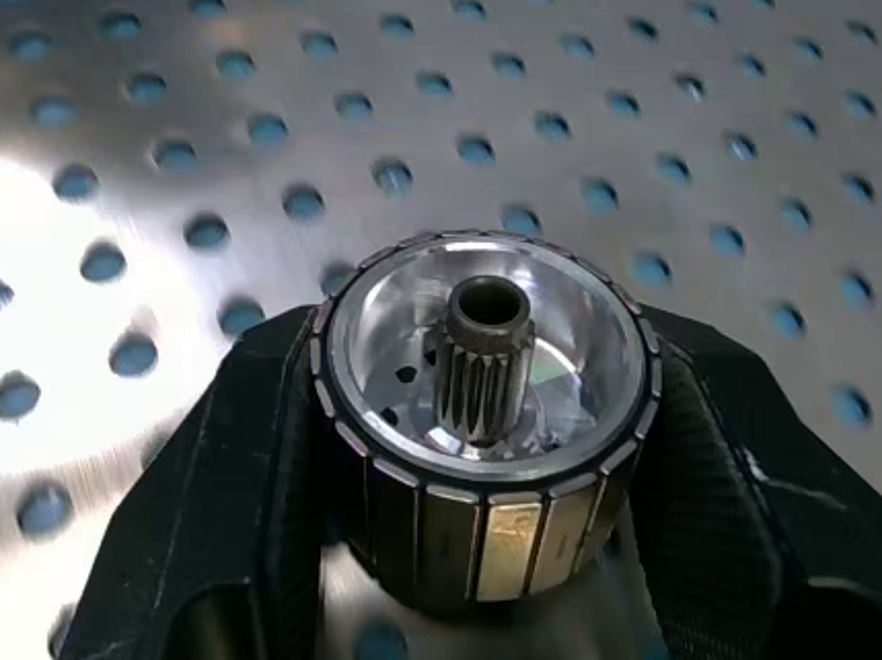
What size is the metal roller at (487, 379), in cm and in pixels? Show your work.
True size ~ 4.1 cm
Edge pixels: (462, 233), (524, 594)
Size in the image = sqrt((524 - 462)**2 + (594 - 233)**2) = 366 px
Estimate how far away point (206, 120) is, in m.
0.137
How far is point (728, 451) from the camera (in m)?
0.067
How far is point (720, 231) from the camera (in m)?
0.133
